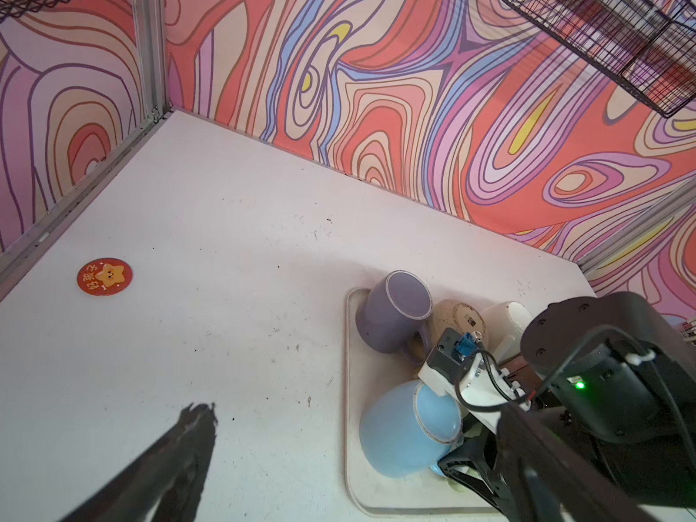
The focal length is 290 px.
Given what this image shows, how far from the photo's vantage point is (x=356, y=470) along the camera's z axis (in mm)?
328

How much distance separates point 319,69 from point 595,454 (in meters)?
0.64

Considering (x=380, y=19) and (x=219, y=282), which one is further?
(x=380, y=19)

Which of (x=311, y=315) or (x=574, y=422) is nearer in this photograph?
(x=574, y=422)

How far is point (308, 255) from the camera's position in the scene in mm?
488

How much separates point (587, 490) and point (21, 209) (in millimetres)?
570

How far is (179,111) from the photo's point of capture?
1.900 ft

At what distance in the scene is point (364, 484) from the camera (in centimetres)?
32.3

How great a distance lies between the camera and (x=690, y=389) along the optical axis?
0.14 meters

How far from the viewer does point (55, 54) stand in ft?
1.20

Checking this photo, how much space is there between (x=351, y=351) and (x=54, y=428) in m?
0.30

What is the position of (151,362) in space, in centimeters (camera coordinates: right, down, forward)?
(-21.0, 10.1, 31.9)

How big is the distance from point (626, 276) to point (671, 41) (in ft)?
1.82

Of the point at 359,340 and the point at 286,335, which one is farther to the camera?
the point at 359,340

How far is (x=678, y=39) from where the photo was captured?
0.46 m

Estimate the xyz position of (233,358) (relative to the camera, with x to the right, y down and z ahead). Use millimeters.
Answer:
(-136, 108, 352)

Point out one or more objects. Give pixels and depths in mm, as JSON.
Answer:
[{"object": "light blue mug", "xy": [406, 429], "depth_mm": 290}]

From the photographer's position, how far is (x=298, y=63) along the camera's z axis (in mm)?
559
